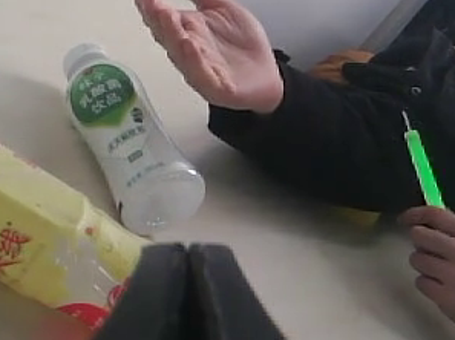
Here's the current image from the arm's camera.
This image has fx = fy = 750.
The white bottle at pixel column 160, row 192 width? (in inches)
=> 2in
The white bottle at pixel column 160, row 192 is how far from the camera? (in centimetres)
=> 53cm
